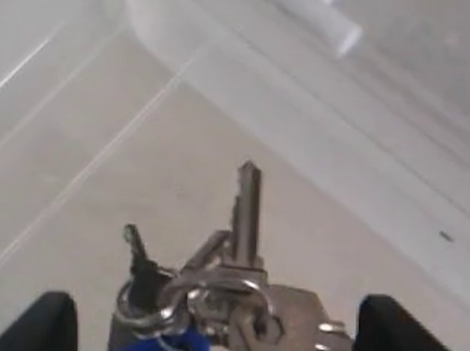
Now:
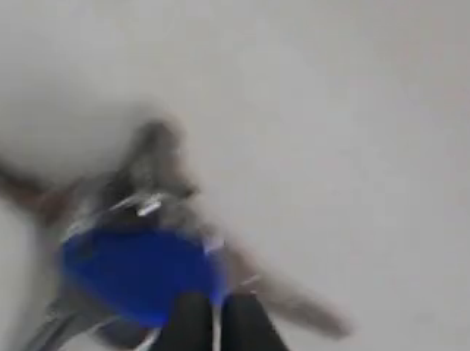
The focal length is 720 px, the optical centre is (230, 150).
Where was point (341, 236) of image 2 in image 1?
out of view
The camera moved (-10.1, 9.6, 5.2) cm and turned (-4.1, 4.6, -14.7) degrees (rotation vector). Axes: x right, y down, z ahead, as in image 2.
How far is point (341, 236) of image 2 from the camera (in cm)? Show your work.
Same point in image 1: out of view, so can't triangulate
Depth by eye ~ 20.2 cm
